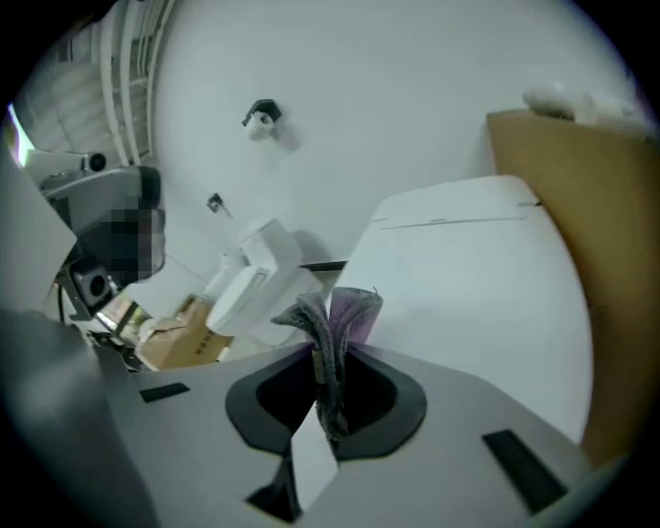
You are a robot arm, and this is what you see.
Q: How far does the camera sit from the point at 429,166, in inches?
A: about 18.5 in
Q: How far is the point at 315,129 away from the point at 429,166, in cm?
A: about 49.3 cm
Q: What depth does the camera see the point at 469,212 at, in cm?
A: about 23.7 cm
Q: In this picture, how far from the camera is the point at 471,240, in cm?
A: about 20.2 cm
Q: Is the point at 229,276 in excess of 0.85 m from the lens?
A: yes
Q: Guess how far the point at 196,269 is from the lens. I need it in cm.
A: about 186.0 cm
